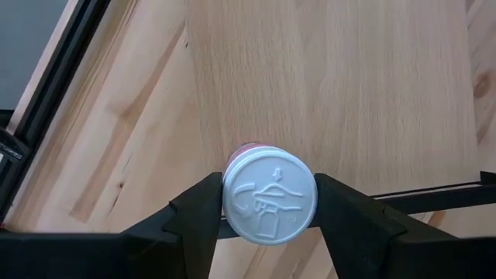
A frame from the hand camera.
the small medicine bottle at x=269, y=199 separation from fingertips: 0.7 in
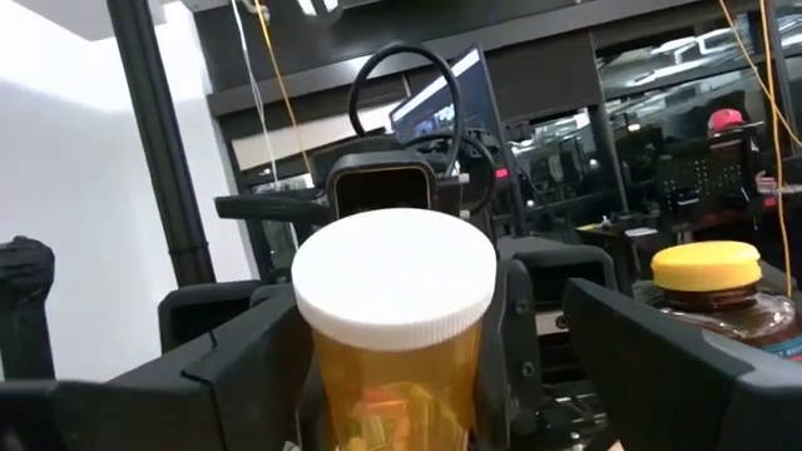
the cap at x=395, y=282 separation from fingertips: 1.3 in
